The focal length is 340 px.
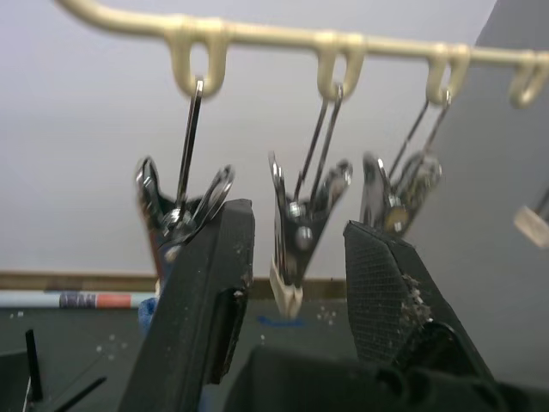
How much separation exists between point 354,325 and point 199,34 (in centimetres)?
12.3

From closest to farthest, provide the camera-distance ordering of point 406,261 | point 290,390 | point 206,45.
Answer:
point 290,390 < point 406,261 < point 206,45

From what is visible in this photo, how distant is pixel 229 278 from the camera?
67 millimetres

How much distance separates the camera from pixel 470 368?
6.0cm

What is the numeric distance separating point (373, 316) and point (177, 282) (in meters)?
0.04

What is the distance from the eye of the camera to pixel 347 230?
0.341 feet

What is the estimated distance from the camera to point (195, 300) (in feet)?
0.20

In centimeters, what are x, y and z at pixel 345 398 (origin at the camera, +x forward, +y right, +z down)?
(4.6, 1.0, 2.6)

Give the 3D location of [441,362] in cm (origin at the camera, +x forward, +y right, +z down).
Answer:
(6.3, 3.1, 2.9)

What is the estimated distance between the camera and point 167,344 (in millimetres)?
55

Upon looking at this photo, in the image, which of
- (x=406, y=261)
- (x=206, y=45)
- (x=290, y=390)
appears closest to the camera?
(x=290, y=390)

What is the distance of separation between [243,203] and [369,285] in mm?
38

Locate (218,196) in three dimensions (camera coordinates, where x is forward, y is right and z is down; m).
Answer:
(0.102, -0.017, -0.003)

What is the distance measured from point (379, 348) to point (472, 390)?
25mm

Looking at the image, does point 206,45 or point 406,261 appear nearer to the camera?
point 406,261

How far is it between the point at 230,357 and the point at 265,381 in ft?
0.08

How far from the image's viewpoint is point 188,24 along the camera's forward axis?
0.458 feet

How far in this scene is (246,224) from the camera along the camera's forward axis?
0.08 meters

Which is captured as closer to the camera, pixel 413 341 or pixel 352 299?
pixel 413 341

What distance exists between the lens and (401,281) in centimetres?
7.0

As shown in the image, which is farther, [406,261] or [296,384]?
[406,261]

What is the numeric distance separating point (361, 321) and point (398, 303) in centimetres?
1.5

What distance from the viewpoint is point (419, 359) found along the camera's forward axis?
0.208ft
